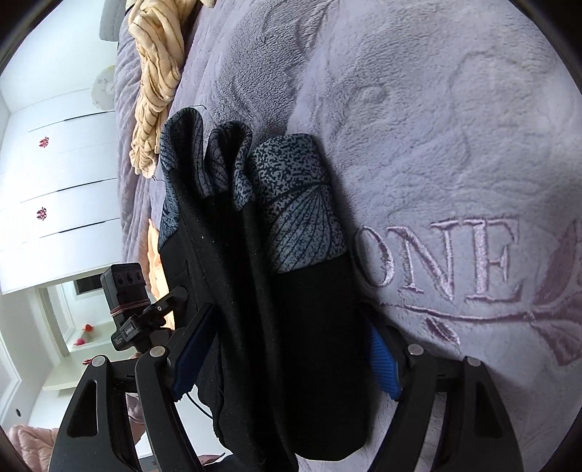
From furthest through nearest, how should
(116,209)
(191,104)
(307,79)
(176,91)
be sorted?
1. (116,209)
2. (176,91)
3. (191,104)
4. (307,79)

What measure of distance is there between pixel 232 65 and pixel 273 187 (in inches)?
3.21

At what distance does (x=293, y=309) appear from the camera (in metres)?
0.085

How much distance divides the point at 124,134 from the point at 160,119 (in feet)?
1.484

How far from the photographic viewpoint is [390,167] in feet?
0.214

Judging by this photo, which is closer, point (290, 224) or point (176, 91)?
point (290, 224)

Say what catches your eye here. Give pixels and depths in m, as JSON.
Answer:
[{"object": "pants", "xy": [276, 326], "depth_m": 0.084}, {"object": "blanket", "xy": [436, 127], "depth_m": 0.048}]

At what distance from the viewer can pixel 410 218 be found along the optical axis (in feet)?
0.213

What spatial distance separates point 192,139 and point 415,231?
0.331 feet

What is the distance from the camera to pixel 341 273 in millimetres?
90

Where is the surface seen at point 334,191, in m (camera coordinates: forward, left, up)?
(0.091, -0.020, 0.023)

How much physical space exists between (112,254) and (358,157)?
2.092 m

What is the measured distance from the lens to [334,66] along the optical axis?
0.062 meters

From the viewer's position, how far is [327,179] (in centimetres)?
9.0

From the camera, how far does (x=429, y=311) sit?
2.58 inches

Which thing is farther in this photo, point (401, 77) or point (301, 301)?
point (301, 301)

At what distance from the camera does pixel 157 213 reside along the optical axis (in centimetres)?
48.4

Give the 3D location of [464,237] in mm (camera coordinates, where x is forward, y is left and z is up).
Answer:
(51, -53, 2)
